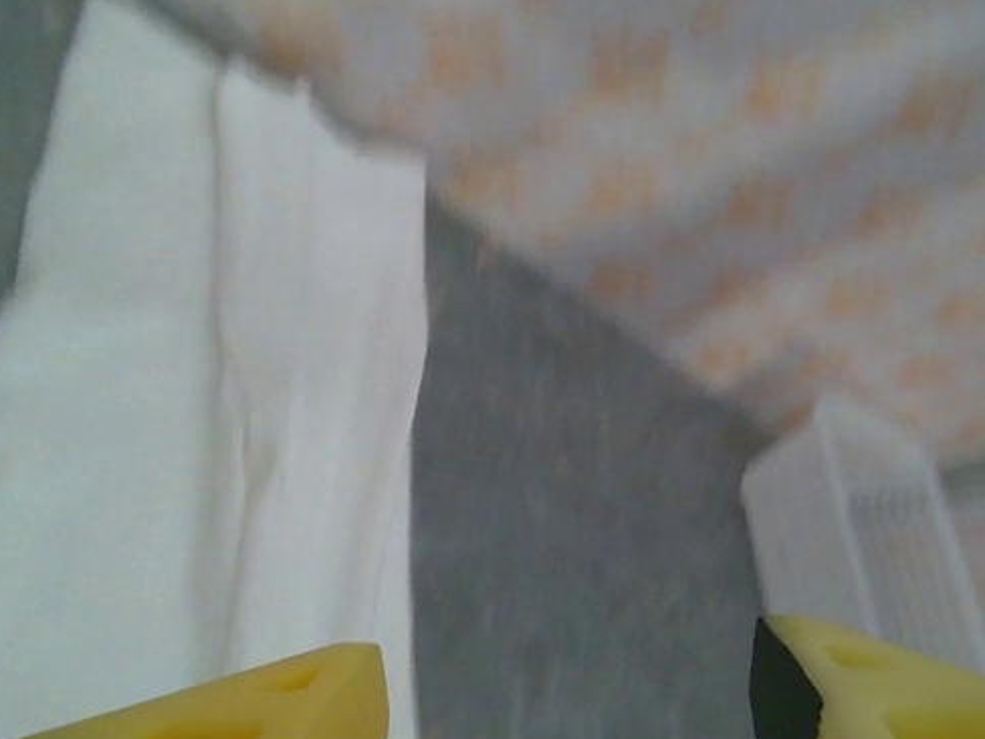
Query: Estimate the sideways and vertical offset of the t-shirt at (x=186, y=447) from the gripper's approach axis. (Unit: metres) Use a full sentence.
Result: The alignment correction needed for the t-shirt at (x=186, y=447) in gripper coordinates is 0.170m to the left and 0.114m down.
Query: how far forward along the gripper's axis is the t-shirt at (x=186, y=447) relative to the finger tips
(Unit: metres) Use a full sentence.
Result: The along-axis distance from the fingertips to the t-shirt at (x=186, y=447) works out to 0.229m.
